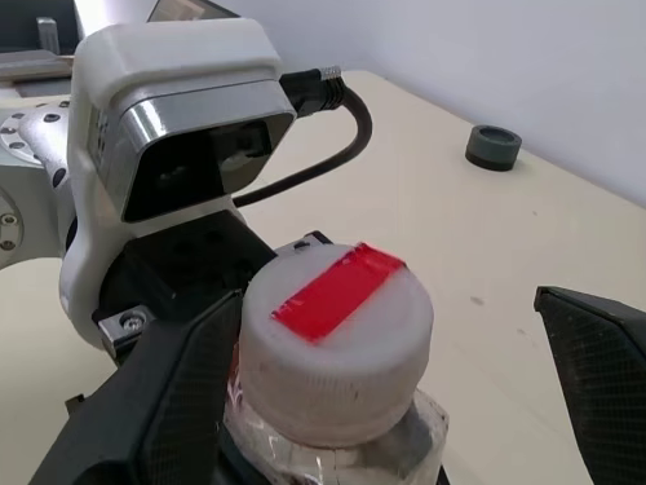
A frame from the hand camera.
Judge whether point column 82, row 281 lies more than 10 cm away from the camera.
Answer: Yes
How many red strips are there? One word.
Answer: One
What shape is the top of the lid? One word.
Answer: Round
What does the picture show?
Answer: Part of a robot arm with a camera device and dark gripper fingers near a clear bottle with a white lid marked in red, on a pale table.
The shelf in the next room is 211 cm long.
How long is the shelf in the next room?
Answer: 211 cm
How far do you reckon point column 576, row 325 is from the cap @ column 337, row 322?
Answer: 4.4 cm or so.
